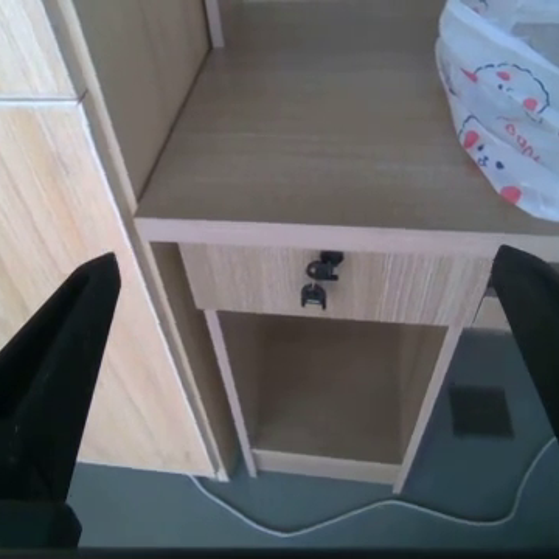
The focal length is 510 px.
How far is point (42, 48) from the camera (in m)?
0.341
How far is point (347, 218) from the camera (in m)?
0.440
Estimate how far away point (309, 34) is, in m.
0.651
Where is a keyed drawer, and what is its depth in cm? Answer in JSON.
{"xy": [388, 288], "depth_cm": 49.8}
